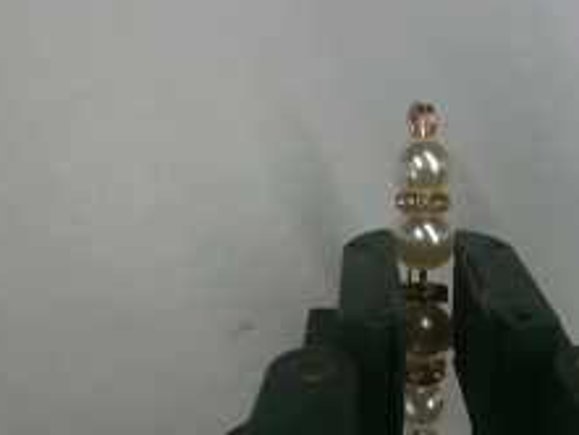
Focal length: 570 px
From the camera, how far is the surface at (506, 187)?
(A) 0.08 m
(B) 0.14 m
(B) 0.14 m
What's the camera's distance to the surface at (320, 95)?
(A) 0.08 m
(B) 0.49 m
(C) 0.14 m
(D) 0.27 m
(C) 0.14 m
how far is it the surface at (331, 56) to the surface at (506, 187)
(A) 0.26 m
(B) 0.55 m
(C) 0.12 m
(D) 0.06 m
(D) 0.06 m
What distance is the surface at (43, 163) from the camera at?
(A) 0.14 m
(B) 0.28 m
(A) 0.14 m
Checking: how far is the surface at (425, 82) from my camera right now?
(A) 0.30 m
(B) 0.14 m
(B) 0.14 m
The surface at (527, 45) — depth?
(A) 0.62 m
(B) 0.30 m
(C) 0.14 m
(C) 0.14 m
How far does the camera sit from the surface at (331, 56)?
(A) 0.31 m
(B) 0.14 m
(B) 0.14 m
What is the true 3D distance from the surface at (425, 82) to the surface at (182, 58)?
(A) 0.19 m
(B) 0.11 m
(C) 0.06 m
(D) 0.03 m
(C) 0.06 m
